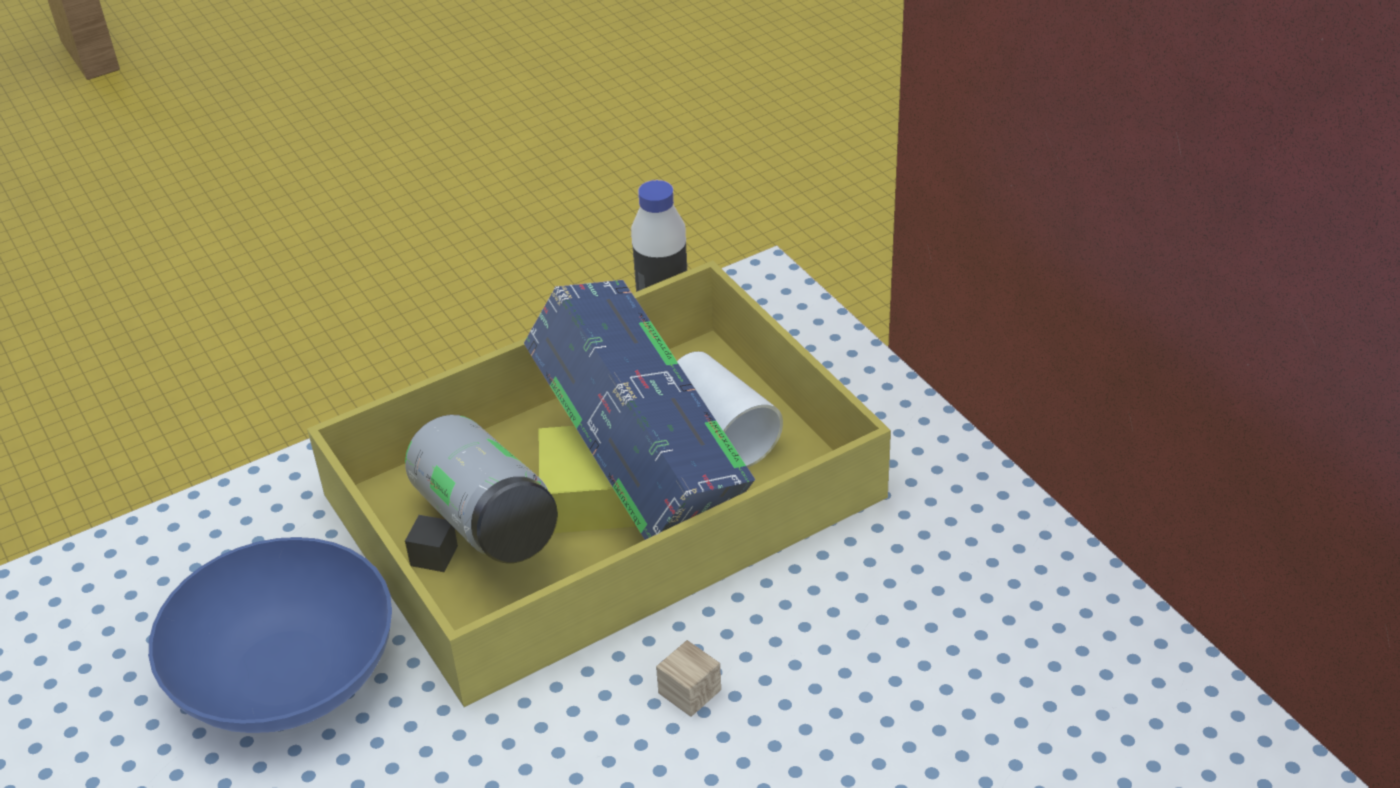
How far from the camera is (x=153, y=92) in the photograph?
3141 millimetres

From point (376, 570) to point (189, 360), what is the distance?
139.2 centimetres

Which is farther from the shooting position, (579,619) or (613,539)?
(613,539)

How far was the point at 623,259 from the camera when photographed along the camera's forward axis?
2.728m

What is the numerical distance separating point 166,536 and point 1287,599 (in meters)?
0.911

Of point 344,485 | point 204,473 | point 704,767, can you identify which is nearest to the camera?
point 704,767

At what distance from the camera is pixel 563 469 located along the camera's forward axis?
1.382 m

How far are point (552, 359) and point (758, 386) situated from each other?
0.692 ft

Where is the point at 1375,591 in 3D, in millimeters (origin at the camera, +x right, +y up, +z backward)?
(514, -150, -1337)

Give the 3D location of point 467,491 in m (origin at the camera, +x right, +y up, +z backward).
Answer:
(-0.172, -0.072, -1.296)

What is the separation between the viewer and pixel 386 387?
2.527 meters

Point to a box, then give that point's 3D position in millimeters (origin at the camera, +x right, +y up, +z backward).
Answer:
[634, 406], at (-49, -9, -1321)

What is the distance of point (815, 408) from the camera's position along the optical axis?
4.761 ft

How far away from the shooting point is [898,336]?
6.025ft

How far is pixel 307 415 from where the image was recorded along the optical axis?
2.489 metres

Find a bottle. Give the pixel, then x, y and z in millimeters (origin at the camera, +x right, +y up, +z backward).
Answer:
(657,236), at (-37, 136, -1517)

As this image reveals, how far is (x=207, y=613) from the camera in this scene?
1.319 m

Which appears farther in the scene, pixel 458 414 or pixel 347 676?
pixel 458 414

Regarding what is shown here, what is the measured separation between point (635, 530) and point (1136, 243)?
0.468m
